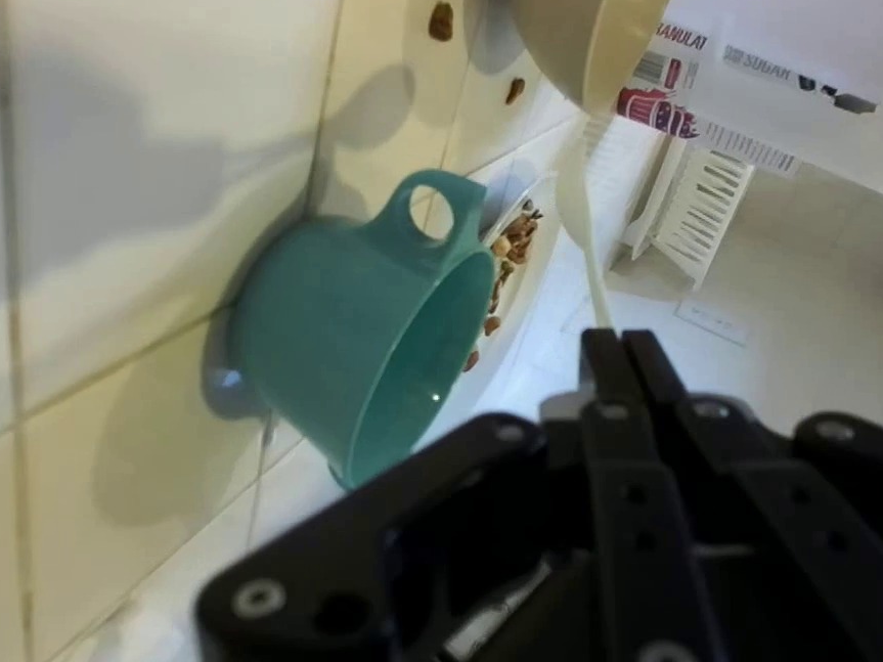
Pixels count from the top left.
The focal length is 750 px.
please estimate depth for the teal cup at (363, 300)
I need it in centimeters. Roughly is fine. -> 24 centimeters
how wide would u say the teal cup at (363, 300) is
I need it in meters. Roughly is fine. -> 0.09 meters
